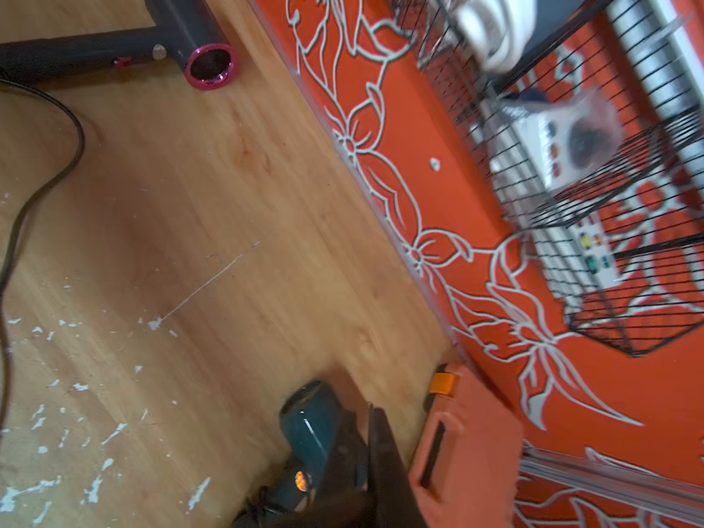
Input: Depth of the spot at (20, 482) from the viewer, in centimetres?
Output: From where the picture was taken, the spot at (20, 482) is about 26.7 cm away.
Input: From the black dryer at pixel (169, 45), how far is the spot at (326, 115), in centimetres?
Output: Straight-line distance, the black dryer at pixel (169, 45) to the spot at (326, 115): 25.5 cm.
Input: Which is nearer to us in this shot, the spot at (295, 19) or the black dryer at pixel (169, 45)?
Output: Weighing the spot at (295, 19) against the black dryer at pixel (169, 45) for camera distance, the nearer is the black dryer at pixel (169, 45).
